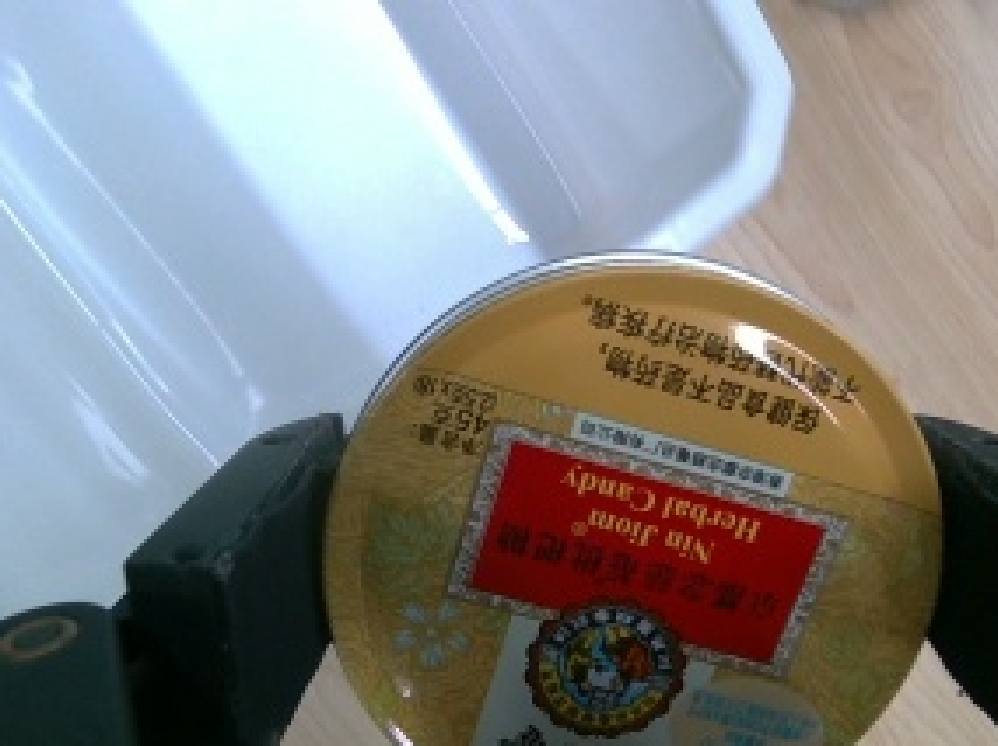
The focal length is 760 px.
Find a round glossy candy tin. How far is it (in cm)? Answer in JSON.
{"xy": [635, 537], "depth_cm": 8.2}
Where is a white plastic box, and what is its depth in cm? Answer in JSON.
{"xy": [166, 201], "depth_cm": 23.4}
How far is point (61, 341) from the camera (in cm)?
23.4
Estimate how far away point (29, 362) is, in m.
0.23
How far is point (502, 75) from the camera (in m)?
0.24
